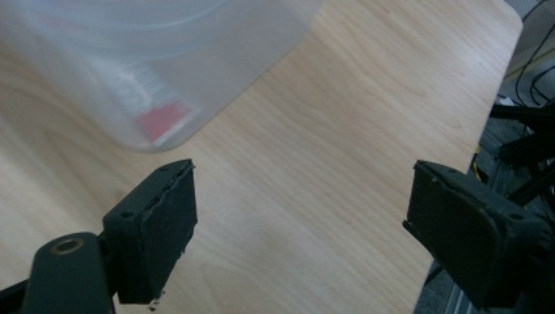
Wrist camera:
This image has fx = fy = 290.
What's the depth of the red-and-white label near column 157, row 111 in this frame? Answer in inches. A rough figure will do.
The z-distance from the camera to the red-and-white label near column 157, row 111 is 6 in.

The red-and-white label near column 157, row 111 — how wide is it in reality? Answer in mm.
Measured across, the red-and-white label near column 157, row 111 comes to 28 mm.

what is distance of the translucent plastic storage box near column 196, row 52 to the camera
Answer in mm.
The distance from the camera to the translucent plastic storage box near column 196, row 52 is 195 mm.

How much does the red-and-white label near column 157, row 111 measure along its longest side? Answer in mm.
Along its longest axis, the red-and-white label near column 157, row 111 measures 51 mm.

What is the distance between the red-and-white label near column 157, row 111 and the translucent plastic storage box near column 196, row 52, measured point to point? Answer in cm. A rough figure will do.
Measured point to point, the red-and-white label near column 157, row 111 and the translucent plastic storage box near column 196, row 52 are 6 cm apart.

